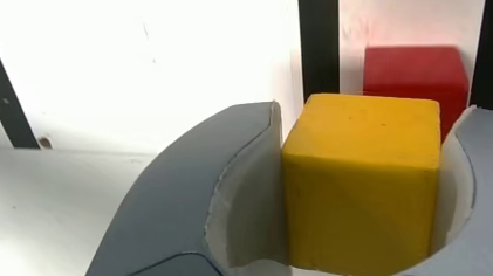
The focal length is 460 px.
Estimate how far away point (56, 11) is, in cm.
23.0
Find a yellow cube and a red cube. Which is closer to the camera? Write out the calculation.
Yellow cube: pixel (372, 206), depth ≈ 11.6 cm
Red cube: pixel (430, 73), depth ≈ 18.3 cm
Comparison: 11.6 < 18.3
Answer: yellow cube
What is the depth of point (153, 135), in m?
0.262
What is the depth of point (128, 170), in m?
0.281
